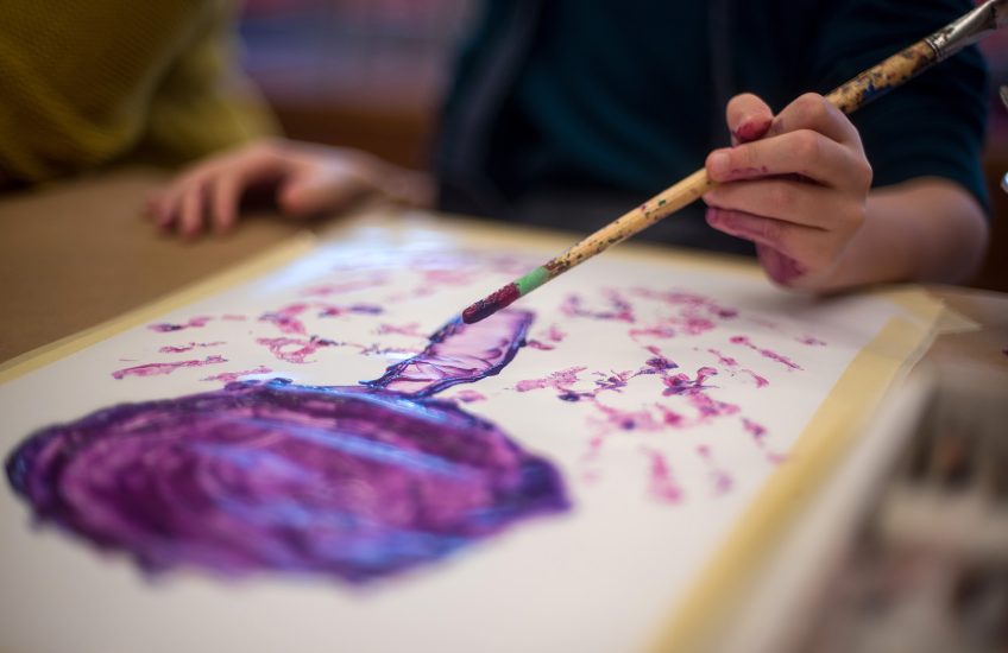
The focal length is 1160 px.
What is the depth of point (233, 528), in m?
0.34
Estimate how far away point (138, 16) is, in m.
0.57
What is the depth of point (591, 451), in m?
0.38
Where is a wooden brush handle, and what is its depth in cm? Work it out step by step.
Pixel: (704, 183)
Opposite edges: (547, 268), (932, 48)
Span in the image = sqrt((932 - 547)**2 + (268 - 48)**2) = 443 px
Actual span ~ 17.0 cm
Distance = focal length * actual span / span in the image = 1160 * 17.0 / 443 = 44.5 cm
